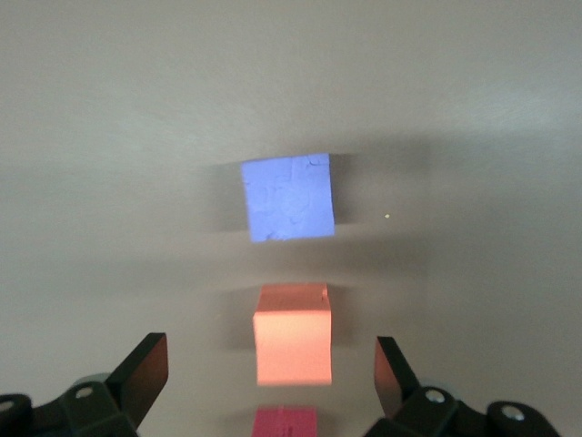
(1) sideways offset the purple-blue cube vs gripper
Give it in millimeters.
Solution: Right by 6mm
(2) Please estimate the fingertips' distance from the orange block near [292, 319]. Give it in millimeters.
Solution: About 103mm
(3) What is the projected distance from the fingertips to the purple-blue cube along the approach direction? Give it in millimeters.
Solution: About 91mm
(4) From the hand camera, give the purple-blue cube's vertical offset from the gripper centerline. Give it in millimeters.
Solution: Up by 77mm
